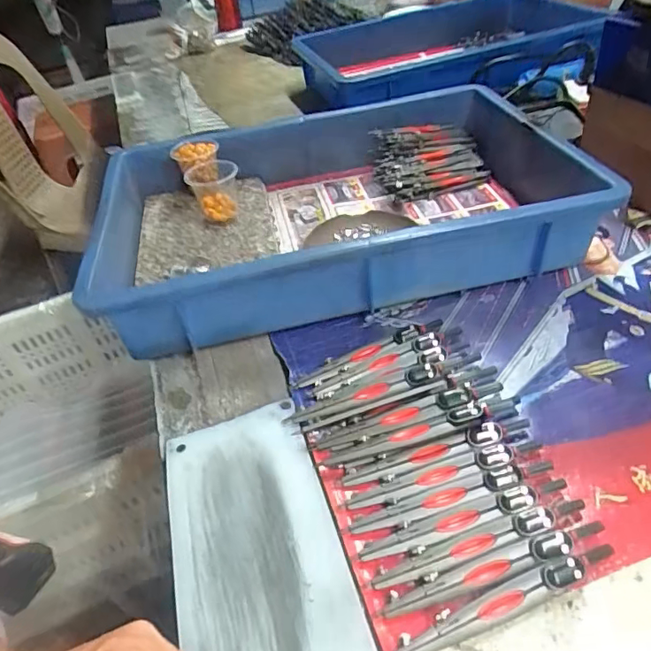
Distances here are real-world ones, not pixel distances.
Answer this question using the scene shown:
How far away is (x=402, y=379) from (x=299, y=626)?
6.57 inches

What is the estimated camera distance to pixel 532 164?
1.858 feet

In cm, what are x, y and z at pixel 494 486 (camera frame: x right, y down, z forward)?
(10.1, 9.6, 30.4)

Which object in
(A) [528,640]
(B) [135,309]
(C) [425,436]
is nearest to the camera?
(A) [528,640]

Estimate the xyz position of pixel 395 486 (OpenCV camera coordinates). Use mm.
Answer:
(43, 98, 311)

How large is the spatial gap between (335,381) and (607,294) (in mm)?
246

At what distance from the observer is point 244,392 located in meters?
0.39

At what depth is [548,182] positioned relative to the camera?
57.2 cm

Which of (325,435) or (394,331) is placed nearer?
(325,435)

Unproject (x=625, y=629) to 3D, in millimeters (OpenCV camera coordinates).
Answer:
(147, 149, 250)

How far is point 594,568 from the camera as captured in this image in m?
0.27

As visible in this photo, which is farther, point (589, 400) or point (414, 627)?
point (589, 400)

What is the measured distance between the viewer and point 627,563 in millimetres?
272

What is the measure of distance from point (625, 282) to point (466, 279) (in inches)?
5.42

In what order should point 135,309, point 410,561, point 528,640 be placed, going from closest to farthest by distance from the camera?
point 528,640
point 410,561
point 135,309

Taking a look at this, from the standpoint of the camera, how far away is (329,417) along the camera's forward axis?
0.35 meters

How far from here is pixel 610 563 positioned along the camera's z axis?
0.27 m

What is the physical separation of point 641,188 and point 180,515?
496 mm

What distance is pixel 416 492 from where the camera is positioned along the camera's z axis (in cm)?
30.6

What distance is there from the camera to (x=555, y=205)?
15.62 inches

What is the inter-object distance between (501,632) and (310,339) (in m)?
0.24

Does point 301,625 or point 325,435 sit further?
point 325,435

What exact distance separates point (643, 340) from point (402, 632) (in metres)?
0.28
